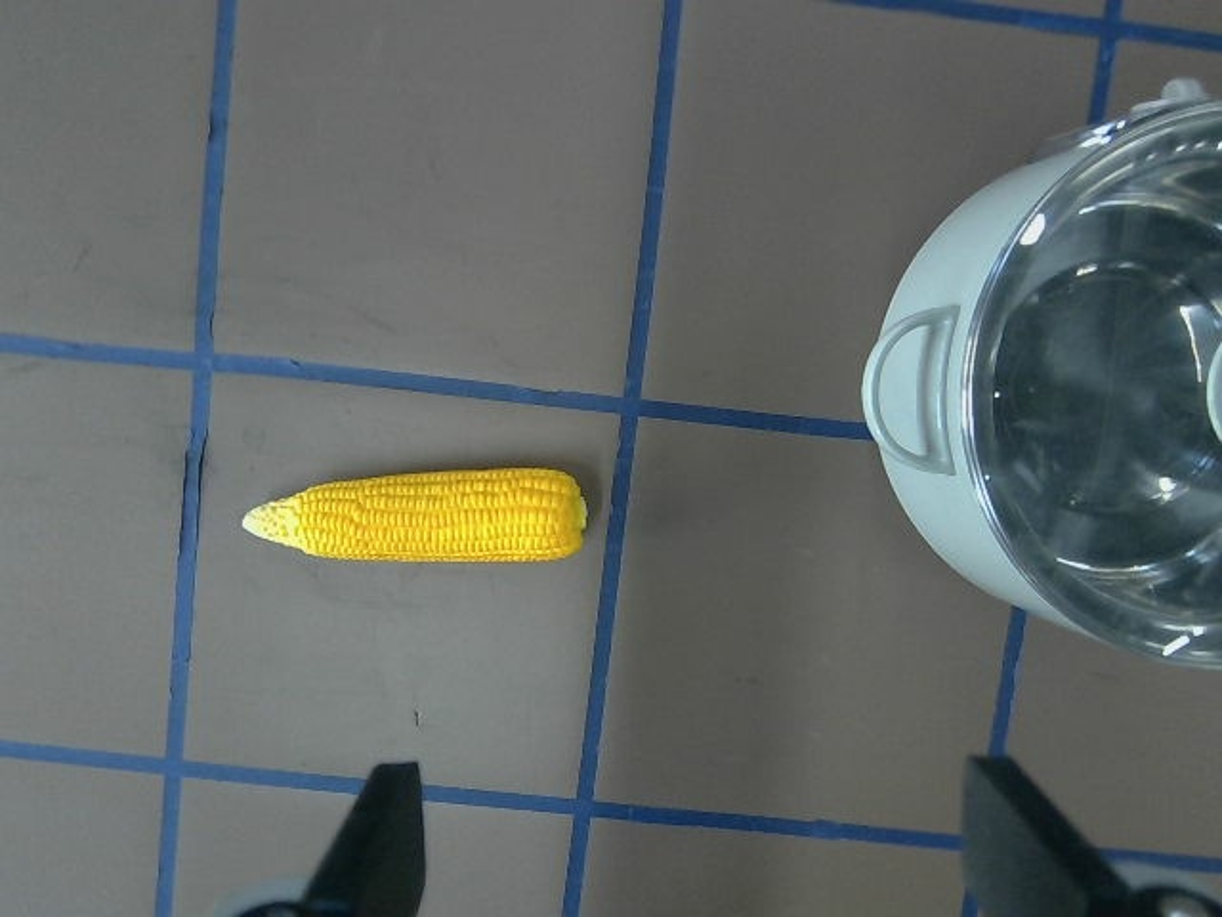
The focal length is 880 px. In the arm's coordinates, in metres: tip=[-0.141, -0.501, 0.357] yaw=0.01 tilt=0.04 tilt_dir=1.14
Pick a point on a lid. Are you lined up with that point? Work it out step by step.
Lid: pixel (1093, 405)
Where the gripper would land: (627, 521)
Offset right in the picture ≈ 0.242 m
Offset up in the picture ≈ 0.065 m
Picture right, in the arm's axes = (cos(yaw), sin(yaw)) = (cos(0.01), sin(0.01)) = (1.000, 0.010)
Picture up, in the arm's axes = (-sin(yaw), cos(yaw)) = (-0.010, 1.000)
Move = offset right × picture right + offset up × picture up = 0.242 × (1.000, 0.010) + 0.065 × (-0.010, 1.000) = (0.241, 0.067) m
New position = tip + move = (-0.141, -0.501) + (0.241, 0.067) = (0.100, -0.434) m
Distance to move = √(0.241² + 0.067²) = 0.250 m
Lined up (within 0.02 m)? 0.250 ≥ 0.02, so no
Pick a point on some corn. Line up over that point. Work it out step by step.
Corn: pixel (503, 514)
Where the gripper would land: (627, 521)
Offset right in the picture ≈ -0.066 m
Offset up in the picture ≈ 0.011 m
Picture right, in the arm's axes = (cos(yaw), sin(yaw)) = (cos(0.01), sin(0.01)) = (1.000, 0.010)
Picture up, in the arm's axes = (-sin(yaw), cos(yaw)) = (-0.010, 1.000)
Move = offset right × picture right + offset up × picture up = -0.066 × (1.000, 0.010) + 0.011 × (-0.010, 1.000) = (-0.066, 0.010) m
New position = tip + move = (-0.141, -0.501) + (-0.066, 0.010) = (-0.207, -0.491) m
Distance to move = √((-0.066)² + 0.010²) = 0.067 m
Lined up before moving (within 0.02 m)? 0.067 ≥ 0.02, so no
